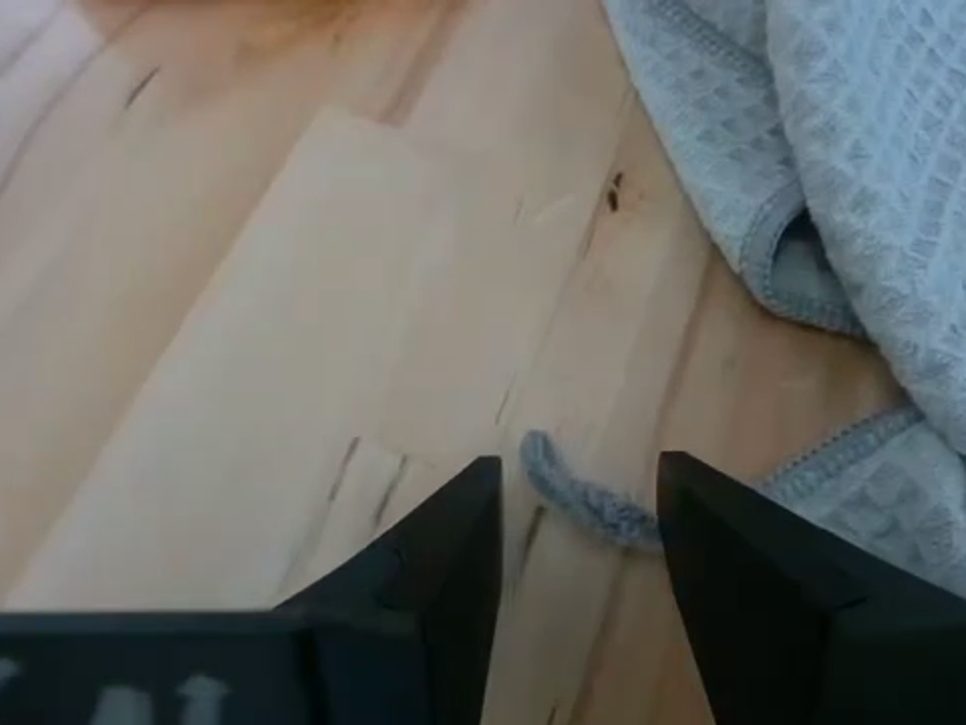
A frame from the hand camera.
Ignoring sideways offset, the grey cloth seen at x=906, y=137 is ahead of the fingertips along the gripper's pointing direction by 4.4 cm.
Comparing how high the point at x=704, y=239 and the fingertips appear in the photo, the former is higher.
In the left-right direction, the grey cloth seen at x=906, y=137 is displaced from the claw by 6.9 cm to the right.
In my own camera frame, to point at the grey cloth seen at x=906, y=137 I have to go up.
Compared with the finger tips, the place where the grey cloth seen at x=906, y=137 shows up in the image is higher.
